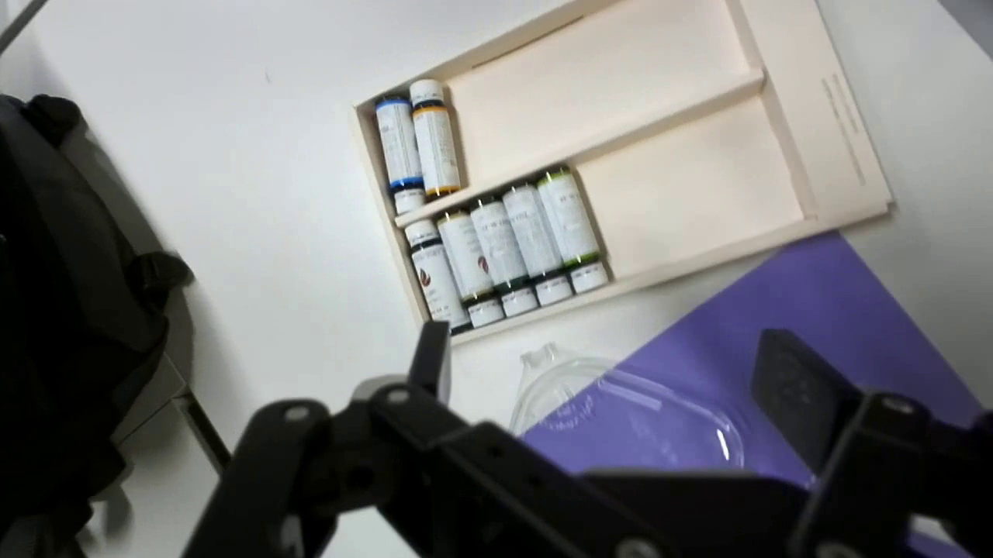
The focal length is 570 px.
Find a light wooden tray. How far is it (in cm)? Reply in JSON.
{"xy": [677, 94], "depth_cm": 35.8}
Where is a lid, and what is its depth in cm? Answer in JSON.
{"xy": [425, 90], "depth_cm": 38.4}
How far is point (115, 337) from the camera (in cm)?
40.0
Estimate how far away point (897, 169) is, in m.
0.33
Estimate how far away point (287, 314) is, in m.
0.44
